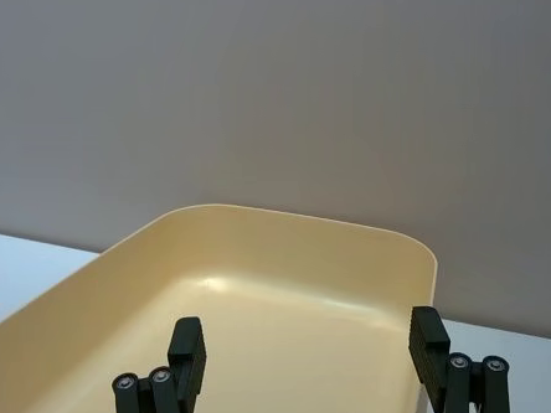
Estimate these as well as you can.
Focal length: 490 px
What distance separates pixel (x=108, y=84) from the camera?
around 46.1cm

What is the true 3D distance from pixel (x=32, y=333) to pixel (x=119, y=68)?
around 24.1cm

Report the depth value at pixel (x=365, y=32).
around 37.1cm

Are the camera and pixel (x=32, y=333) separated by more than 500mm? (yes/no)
no

